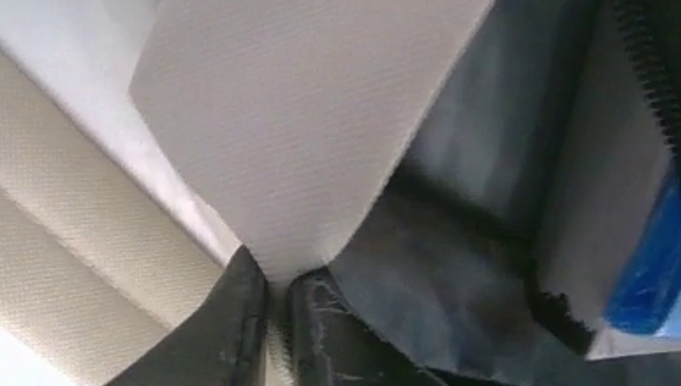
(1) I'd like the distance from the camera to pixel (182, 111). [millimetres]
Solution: 149 millimeters
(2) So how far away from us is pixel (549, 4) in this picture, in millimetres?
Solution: 200 millimeters
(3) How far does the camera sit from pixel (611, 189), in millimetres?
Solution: 190 millimeters
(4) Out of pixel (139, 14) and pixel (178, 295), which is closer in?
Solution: pixel (139, 14)
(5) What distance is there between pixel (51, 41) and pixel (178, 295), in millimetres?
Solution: 78 millimeters
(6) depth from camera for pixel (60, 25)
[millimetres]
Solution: 166 millimeters
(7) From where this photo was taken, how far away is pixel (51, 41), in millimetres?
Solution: 167 millimeters
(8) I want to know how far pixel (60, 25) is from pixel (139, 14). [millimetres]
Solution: 18 millimeters
